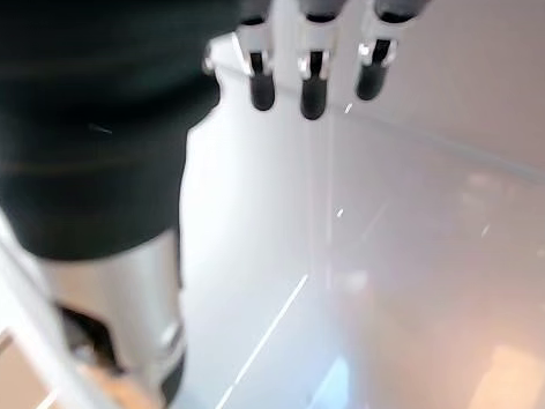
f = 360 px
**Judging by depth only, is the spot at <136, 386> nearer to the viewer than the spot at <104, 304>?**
no

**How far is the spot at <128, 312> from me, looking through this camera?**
73 mm

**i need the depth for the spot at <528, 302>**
292 mm

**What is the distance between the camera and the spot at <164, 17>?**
54 mm

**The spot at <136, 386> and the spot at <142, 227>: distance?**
58 mm

